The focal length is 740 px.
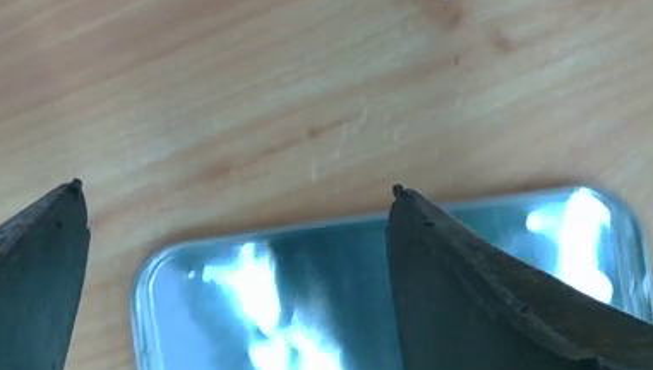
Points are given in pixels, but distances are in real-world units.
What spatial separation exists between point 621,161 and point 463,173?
57 millimetres

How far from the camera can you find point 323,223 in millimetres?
281

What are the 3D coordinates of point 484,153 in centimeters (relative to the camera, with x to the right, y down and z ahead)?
(5.7, -1.2, 28.1)

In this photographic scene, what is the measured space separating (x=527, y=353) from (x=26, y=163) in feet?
0.782

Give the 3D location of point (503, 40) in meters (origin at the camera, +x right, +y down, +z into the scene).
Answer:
(0.064, -0.053, 0.276)

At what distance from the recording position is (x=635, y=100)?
0.919 feet

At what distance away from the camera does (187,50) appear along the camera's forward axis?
0.273 metres

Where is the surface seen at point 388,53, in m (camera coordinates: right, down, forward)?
(0.022, -0.049, 0.275)

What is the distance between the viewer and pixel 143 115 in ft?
0.905

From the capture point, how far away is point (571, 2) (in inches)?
10.83

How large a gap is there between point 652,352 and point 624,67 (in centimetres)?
22.3

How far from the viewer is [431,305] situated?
0.120 m

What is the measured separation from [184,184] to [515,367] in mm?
208

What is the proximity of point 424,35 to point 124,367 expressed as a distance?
17.0cm

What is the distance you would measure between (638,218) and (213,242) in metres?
0.156

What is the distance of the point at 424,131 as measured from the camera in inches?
11.00

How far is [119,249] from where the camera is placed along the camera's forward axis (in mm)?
282

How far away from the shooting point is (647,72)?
27.9 centimetres
